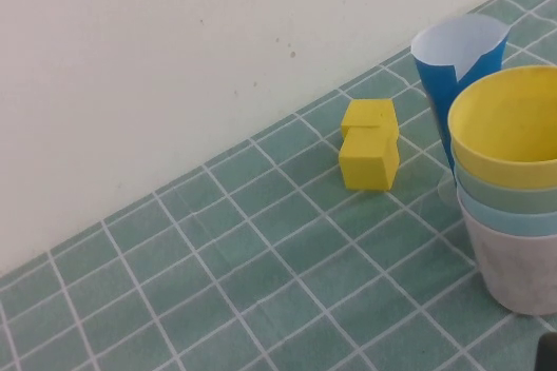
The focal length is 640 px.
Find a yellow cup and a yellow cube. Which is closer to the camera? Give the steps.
Yellow cup: pixel (531, 125), depth ≈ 36.2 cm
Yellow cube: pixel (369, 152), depth ≈ 48.7 cm
Comparison: 36.2 < 48.7
Answer: yellow cup
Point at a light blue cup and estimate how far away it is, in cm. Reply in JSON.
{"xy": [517, 225], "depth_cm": 32.4}
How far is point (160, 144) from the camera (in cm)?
55.8
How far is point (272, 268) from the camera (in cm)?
47.4
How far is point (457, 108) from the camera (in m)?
0.34
